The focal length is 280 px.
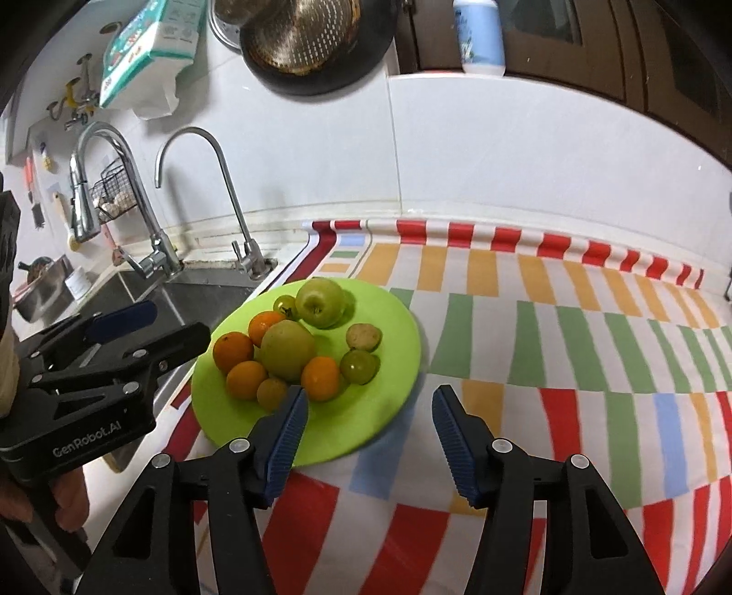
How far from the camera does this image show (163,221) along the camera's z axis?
1.823ft

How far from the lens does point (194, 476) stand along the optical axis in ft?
0.20

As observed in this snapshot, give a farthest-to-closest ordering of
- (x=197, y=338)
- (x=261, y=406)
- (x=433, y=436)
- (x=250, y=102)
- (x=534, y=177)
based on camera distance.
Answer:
(x=250, y=102) > (x=534, y=177) > (x=261, y=406) > (x=433, y=436) > (x=197, y=338)

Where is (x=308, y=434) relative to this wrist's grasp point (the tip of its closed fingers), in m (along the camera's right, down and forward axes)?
(-0.046, 0.050, 0.059)

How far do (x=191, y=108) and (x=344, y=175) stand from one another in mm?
345

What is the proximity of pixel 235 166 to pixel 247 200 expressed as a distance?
0.233ft

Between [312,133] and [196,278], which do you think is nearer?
[312,133]

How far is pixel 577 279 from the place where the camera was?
299 mm

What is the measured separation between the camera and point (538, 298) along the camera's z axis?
0.28m

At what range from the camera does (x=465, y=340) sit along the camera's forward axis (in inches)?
10.00

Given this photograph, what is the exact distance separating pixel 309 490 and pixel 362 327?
0.14 metres

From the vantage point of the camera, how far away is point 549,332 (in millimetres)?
244

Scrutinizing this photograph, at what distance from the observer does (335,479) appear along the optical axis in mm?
172

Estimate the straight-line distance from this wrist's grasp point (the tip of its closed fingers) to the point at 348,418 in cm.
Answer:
8.0

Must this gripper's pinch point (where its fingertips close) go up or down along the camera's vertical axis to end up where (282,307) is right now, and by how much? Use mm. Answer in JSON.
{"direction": "up", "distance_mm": 44}

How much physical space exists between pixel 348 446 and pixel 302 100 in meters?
0.43

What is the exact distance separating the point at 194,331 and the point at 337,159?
1.122 ft

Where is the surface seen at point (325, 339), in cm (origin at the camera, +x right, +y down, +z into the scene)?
(-4.3, 2.4, 27.2)

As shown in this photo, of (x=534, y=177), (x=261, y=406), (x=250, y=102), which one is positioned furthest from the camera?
(x=250, y=102)

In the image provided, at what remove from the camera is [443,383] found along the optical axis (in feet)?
0.73

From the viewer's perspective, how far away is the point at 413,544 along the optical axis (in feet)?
0.43

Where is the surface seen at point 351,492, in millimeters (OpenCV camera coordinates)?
(-13, 120, 163)

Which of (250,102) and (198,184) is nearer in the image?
(250,102)

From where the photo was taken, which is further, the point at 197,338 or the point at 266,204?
the point at 266,204

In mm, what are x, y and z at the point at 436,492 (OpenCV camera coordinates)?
(44, 117, 156)

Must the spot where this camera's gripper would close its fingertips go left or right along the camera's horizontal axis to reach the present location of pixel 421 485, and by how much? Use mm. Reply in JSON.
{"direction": "right", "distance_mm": 33}

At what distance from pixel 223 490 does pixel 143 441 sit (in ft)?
0.84
